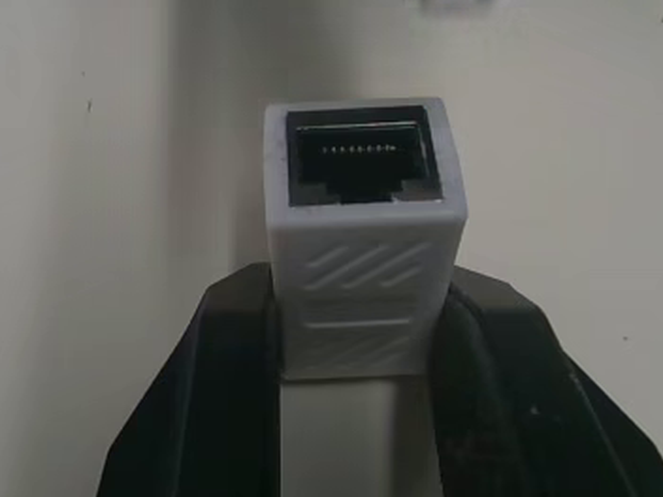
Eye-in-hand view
the depth at pixel (296,108)? Reply in plain English. -> Roughly 81 mm from the viewpoint.
Is pixel (381,49) further back in the scene than pixel (533,411)? -> yes
please estimate depth for pixel (238,200)
Reply in plain English. -> That's 111 mm.
At what distance from the camera does pixel (151,268) appear? Reply in plain English. -> Approximately 106 mm.
Work out how far pixel (247,328) is from the camera's viewpoint. Reply in plain English. -> Roughly 77 mm from the viewpoint.
